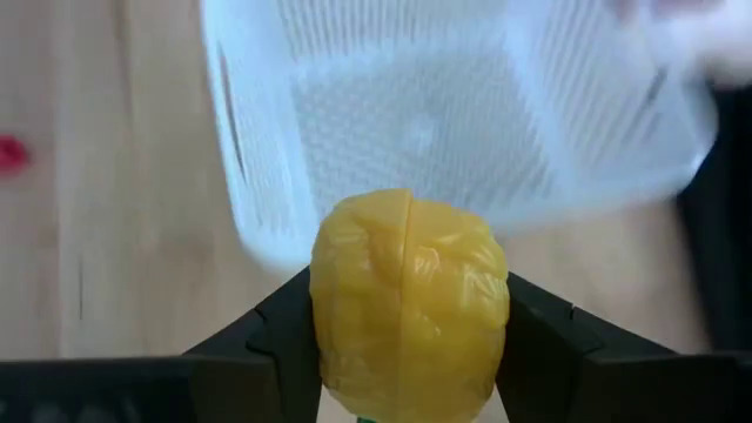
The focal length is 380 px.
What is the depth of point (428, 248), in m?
0.08
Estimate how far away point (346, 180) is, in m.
0.24
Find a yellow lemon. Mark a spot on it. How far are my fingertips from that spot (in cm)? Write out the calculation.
Where the fingertips would meet: at (411, 275), depth ≈ 10.9 cm
Yellow lemon: at (409, 270), depth ≈ 7.4 cm
Ahead = object depth − fingertip depth = 7.4 − 10.9 = -3.5 cm
Right of the fingertips ≈ -0.4 cm
Down from the fingertips ≈ -0.7 cm
Distance = √(ahead² + right² + down²) = √((-3.5)² + (-0.4)² + (-0.7)²) = 3.6 cm
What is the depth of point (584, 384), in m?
0.06
